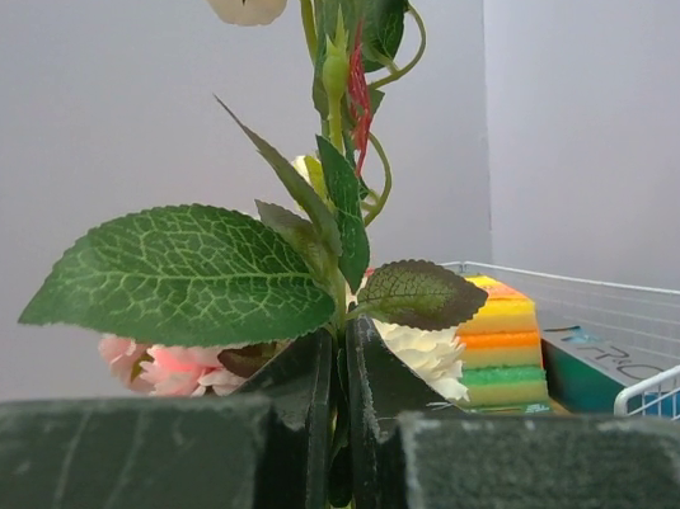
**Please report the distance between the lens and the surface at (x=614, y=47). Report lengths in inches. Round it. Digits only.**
16

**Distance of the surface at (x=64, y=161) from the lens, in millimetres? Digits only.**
434

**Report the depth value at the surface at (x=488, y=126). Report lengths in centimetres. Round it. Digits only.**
58

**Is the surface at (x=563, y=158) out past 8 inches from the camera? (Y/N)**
Y.

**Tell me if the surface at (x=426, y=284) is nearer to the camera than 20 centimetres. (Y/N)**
Y.

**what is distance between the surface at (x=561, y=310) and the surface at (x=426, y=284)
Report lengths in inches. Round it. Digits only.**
15

